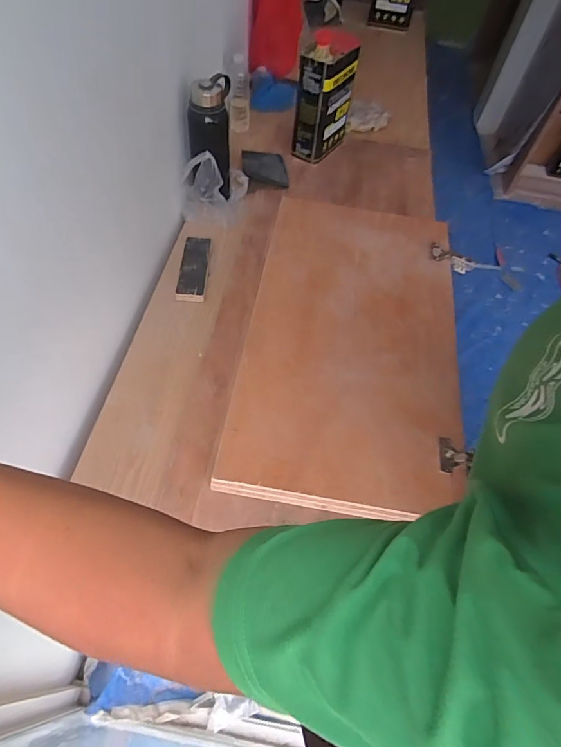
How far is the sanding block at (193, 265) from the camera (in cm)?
92.8
